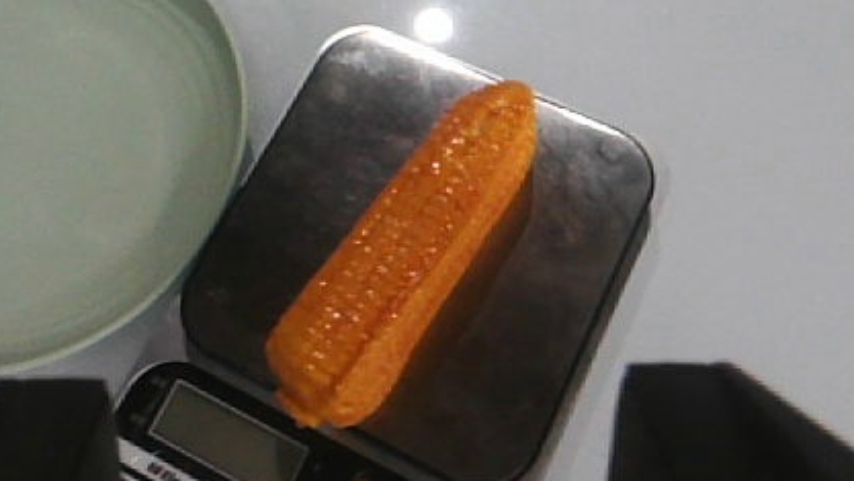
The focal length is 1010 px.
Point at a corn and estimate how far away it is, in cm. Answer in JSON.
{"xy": [340, 346], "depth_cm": 31.4}
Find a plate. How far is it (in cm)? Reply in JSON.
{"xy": [1, 164], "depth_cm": 42.5}
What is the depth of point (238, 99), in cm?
40.3
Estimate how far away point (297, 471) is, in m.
0.353
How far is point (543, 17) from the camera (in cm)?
43.7
